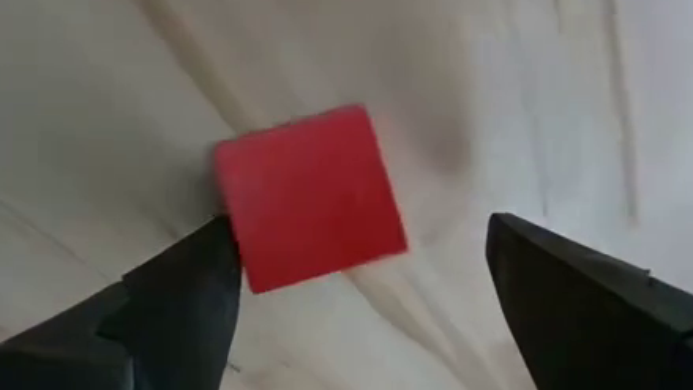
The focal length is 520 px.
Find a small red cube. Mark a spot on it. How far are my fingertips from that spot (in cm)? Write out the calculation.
Where the fingertips would meet: pixel (374, 236), depth ≈ 10.9 cm
Small red cube: pixel (311, 196), depth ≈ 9.9 cm
Ahead = object depth − fingertip depth = 9.9 − 10.9 = -1.0 cm
Right of the fingertips ≈ -1.3 cm
Down from the fingertips ≈ -0.9 cm
Distance = √(ahead² + right² + down²) = √((-1.0)² + (-1.3)² + (-0.9)²) = 1.9 cm
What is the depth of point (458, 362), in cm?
17.1
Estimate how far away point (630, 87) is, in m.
0.108
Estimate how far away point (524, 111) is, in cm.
10.7
